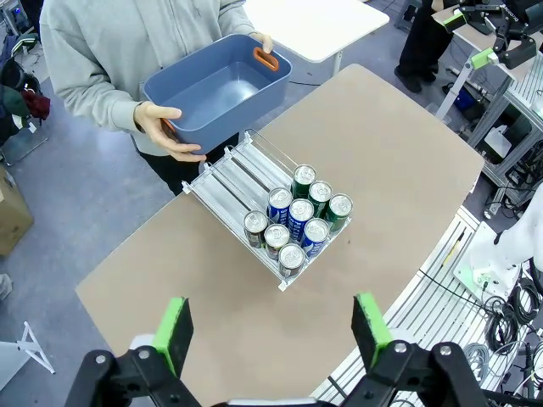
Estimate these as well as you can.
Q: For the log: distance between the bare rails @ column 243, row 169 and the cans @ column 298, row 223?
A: 27.6 cm
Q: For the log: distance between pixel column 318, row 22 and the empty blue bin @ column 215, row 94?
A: 79.2 cm
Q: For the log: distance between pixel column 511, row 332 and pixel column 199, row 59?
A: 123.0 cm
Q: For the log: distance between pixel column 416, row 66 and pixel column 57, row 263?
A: 295.9 cm
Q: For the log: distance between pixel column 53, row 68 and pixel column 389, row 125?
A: 93.6 cm
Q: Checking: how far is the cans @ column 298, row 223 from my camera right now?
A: 63.3 cm
